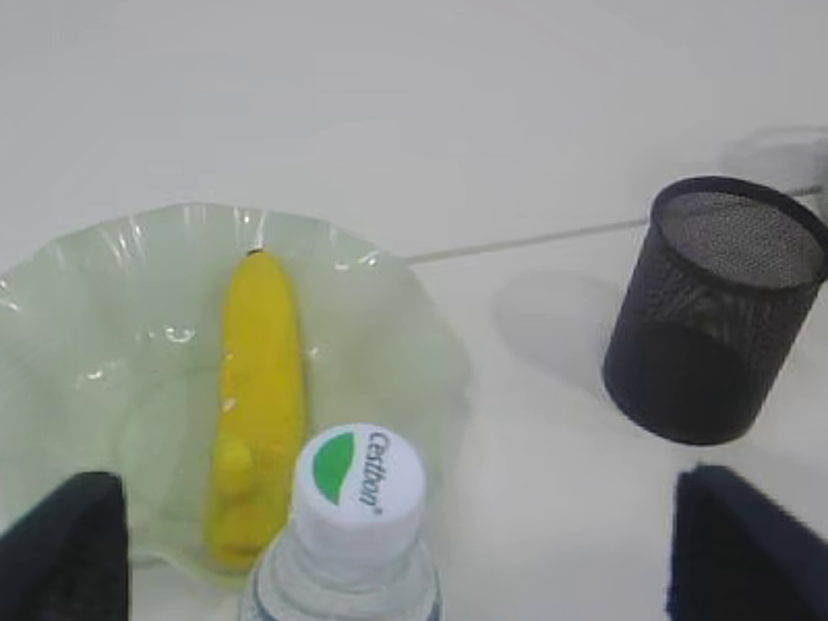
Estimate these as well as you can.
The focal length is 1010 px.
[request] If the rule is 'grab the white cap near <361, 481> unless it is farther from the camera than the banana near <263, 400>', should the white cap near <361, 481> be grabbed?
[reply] Yes.
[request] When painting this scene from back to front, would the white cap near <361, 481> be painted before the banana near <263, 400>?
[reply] No.
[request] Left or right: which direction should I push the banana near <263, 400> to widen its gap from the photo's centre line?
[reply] Left.
